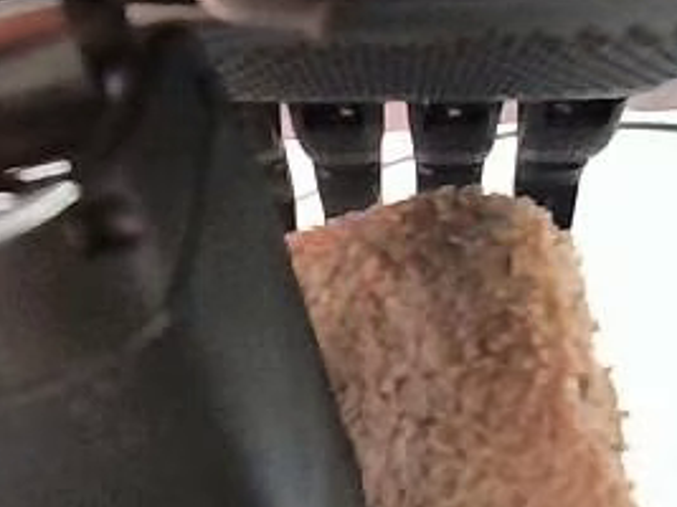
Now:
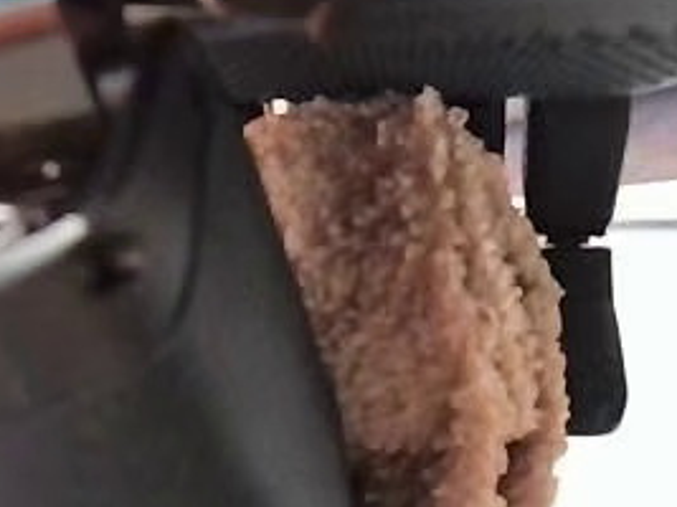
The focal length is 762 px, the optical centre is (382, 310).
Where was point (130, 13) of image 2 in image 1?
on the gripper
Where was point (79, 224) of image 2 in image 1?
moved
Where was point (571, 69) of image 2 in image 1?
on the gripper
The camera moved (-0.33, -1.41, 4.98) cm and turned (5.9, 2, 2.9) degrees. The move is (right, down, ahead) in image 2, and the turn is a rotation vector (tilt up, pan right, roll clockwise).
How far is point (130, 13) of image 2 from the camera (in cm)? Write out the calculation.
In image 1: it moves with the camera, so can't triangulate
Depth by eye ≈ 5.4 cm
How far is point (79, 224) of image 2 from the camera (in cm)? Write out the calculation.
In image 1: it moved, so can't triangulate
Depth by eye ≈ 4.9 cm
